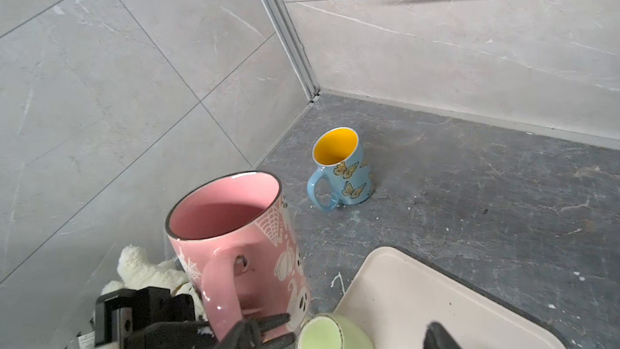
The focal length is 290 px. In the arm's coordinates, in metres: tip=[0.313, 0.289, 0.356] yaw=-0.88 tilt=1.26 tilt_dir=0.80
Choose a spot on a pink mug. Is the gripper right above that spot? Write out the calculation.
Pink mug: at (267, 283)
Where the gripper would land: below the image
Error right in the image ≈ -0.076 m
Error up in the image ≈ 0.059 m
Image right, in the arm's axes = (cos(yaw), sin(yaw)) = (cos(-0.88), sin(-0.88)) = (0.637, -0.771)
Image up, in the arm's axes = (-sin(yaw), cos(yaw)) = (0.771, 0.637)
Move = error right * image right + error up * image up = -0.076 * (0.637, -0.771) + 0.059 * (0.771, 0.637) = (-0.003, 0.096) m
Goal = tip + move = (0.313, 0.289) + (-0.003, 0.096) = (0.310, 0.385) m
Distance to move = sqrt((-0.003)^2 + 0.096^2) = 0.096 m
Lined up (within 0.02 m)? 0.096 >= 0.02, so no
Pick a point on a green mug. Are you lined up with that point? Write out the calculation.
Green mug: at (334, 347)
Where the gripper would land: below the image
Error right in the image ≈ -0.083 m
Error up in the image ≈ 0.062 m
Image right, in the arm's axes = (cos(yaw), sin(yaw)) = (cos(-0.88), sin(-0.88)) = (0.637, -0.771)
Image up, in the arm's axes = (-sin(yaw), cos(yaw)) = (0.771, 0.637)
Move = error right * image right + error up * image up = -0.083 * (0.637, -0.771) + 0.062 * (0.771, 0.637) = (-0.005, 0.103) m
Goal = tip + move = (0.313, 0.289) + (-0.005, 0.103) = (0.308, 0.392) m
Distance to move = sqrt((-0.005)^2 + 0.103^2) = 0.103 m
Lined up (within 0.02 m)? 0.103 >= 0.02, so no
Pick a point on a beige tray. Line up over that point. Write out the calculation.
Beige tray: at (398, 296)
Where the gripper would land: below the image
Error right in the image ≈ -0.018 m
Error up in the image ≈ 0.142 m
Image right, in the arm's axes = (cos(yaw), sin(yaw)) = (cos(-0.88), sin(-0.88)) = (0.637, -0.771)
Image up, in the arm's axes = (-sin(yaw), cos(yaw)) = (0.771, 0.637)
Move = error right * image right + error up * image up = -0.018 * (0.637, -0.771) + 0.142 * (0.771, 0.637) = (0.098, 0.104) m
Goal = tip + move = (0.313, 0.289) + (0.098, 0.104) = (0.411, 0.393) m
Distance to move = sqrt(0.098^2 + 0.104^2) = 0.143 m
Lined up before the move (within 0.02 m)? 0.143 >= 0.02, so no
